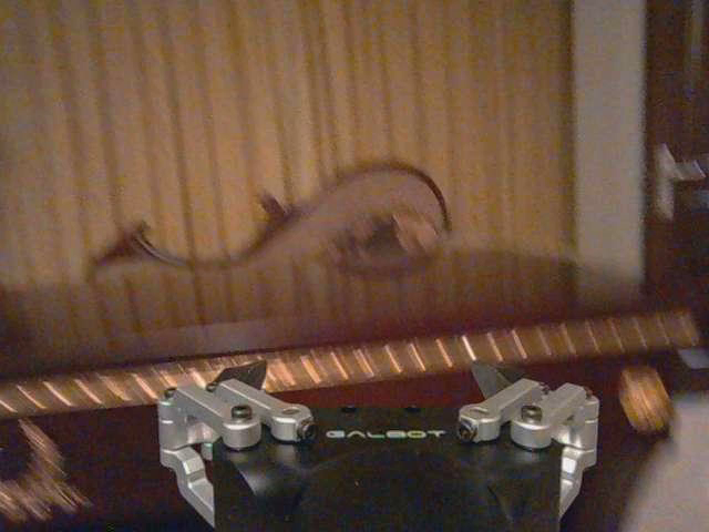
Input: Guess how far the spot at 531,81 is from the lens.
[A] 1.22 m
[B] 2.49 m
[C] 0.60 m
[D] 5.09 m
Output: B
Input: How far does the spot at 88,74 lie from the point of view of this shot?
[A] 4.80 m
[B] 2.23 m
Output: B
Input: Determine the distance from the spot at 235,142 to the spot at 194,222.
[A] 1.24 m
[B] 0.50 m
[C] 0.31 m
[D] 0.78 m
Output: B
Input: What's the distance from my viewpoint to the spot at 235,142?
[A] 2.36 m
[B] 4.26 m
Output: A
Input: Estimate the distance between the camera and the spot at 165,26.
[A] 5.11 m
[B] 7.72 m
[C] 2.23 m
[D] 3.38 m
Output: C
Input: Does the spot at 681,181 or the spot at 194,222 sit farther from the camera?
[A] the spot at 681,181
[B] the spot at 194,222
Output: B
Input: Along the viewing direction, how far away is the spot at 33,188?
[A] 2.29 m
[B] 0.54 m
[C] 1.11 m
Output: A
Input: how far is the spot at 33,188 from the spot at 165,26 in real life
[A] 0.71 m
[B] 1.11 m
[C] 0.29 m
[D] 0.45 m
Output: B
